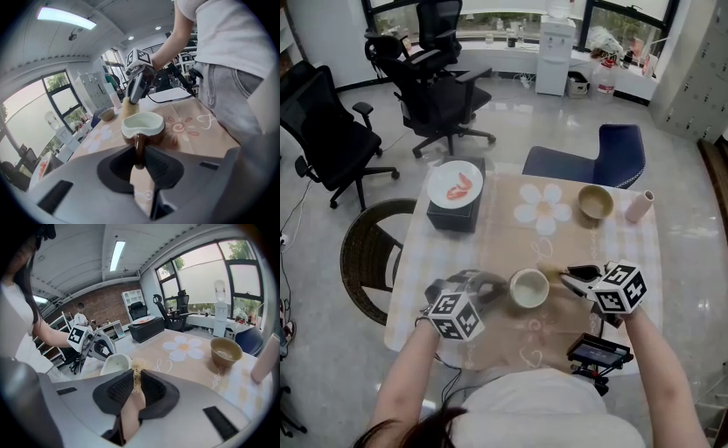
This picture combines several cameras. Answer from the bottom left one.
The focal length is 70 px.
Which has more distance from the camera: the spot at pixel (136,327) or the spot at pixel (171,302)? The spot at pixel (171,302).
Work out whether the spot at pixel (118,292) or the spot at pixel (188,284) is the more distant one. The spot at pixel (118,292).
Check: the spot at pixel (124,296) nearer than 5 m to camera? Yes.
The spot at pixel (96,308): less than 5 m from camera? Yes.
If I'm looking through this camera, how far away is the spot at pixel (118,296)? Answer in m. About 2.79 m.
